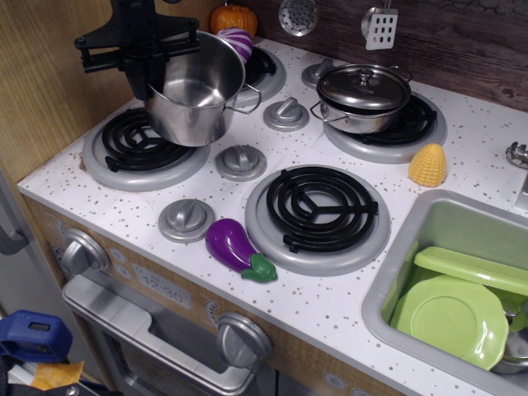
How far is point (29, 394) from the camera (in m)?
0.257
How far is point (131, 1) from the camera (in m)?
0.368
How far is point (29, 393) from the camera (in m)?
0.258
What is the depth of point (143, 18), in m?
0.393
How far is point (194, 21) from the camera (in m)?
0.426
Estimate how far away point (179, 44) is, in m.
0.435
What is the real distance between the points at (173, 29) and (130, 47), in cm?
4.2
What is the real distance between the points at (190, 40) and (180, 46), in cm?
1.1
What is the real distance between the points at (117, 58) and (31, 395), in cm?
27.4
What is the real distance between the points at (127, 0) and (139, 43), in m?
0.044
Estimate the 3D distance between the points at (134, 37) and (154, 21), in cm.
2.1
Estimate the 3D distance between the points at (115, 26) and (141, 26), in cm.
3.2
